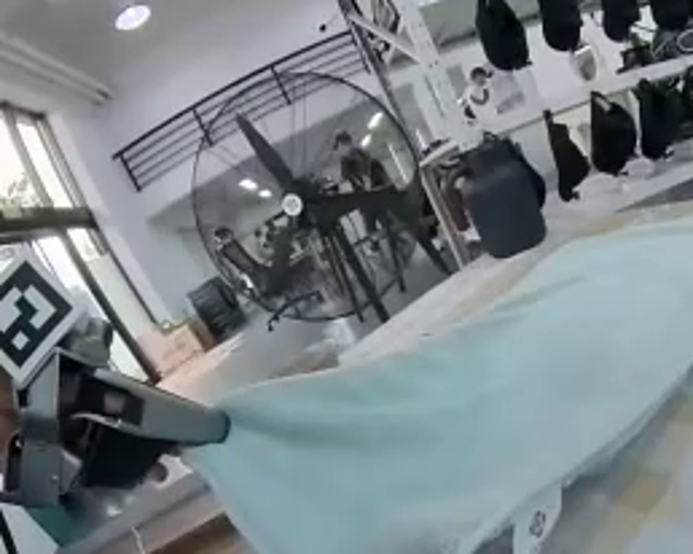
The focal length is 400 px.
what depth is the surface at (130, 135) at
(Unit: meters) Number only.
6.49

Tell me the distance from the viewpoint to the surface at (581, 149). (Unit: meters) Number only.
1.19

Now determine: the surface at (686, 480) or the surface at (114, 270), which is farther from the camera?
surface at (114, 270)

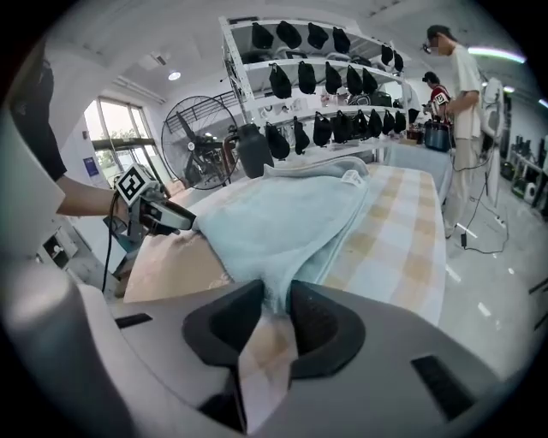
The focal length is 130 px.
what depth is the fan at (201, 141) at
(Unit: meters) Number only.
0.87

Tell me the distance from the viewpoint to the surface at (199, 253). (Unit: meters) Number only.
0.21

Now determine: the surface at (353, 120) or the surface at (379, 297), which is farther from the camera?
surface at (353, 120)

